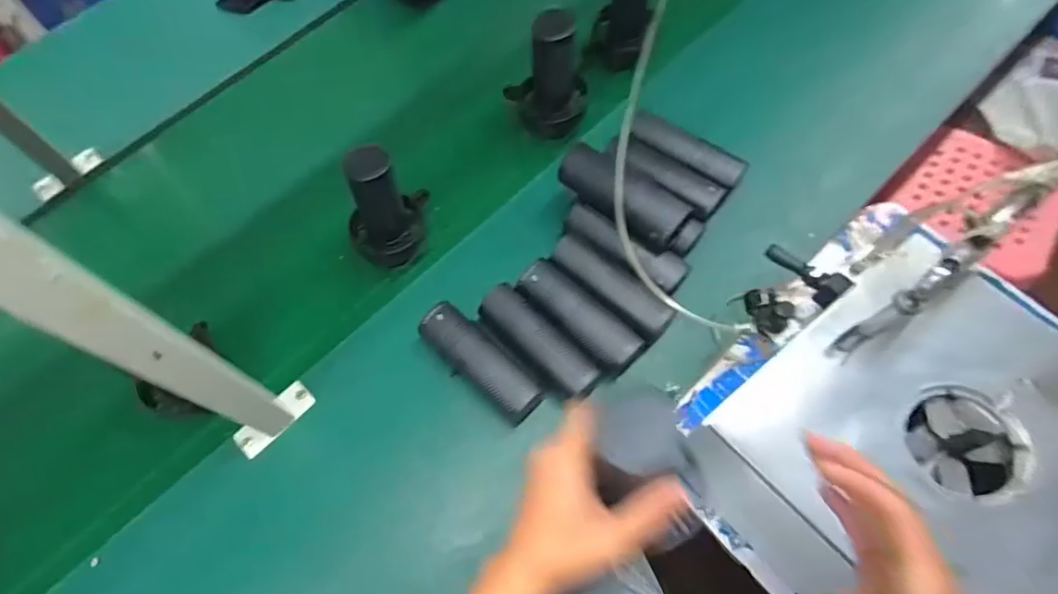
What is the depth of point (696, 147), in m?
0.677
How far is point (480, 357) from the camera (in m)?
0.601
